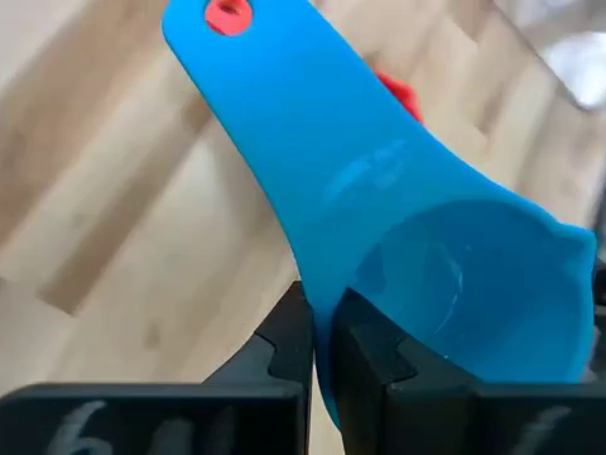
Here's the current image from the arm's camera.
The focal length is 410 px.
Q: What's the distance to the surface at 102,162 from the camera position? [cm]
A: 20.5 cm.
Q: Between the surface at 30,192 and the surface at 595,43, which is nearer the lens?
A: The surface at 30,192.
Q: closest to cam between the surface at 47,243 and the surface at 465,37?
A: The surface at 47,243.
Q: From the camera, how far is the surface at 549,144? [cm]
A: 37.0 cm.
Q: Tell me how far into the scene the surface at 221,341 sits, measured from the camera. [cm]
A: 22.3 cm.
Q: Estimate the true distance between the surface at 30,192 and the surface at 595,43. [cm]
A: 50.9 cm.
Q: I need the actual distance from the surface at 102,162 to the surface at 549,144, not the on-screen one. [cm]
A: 36.3 cm.
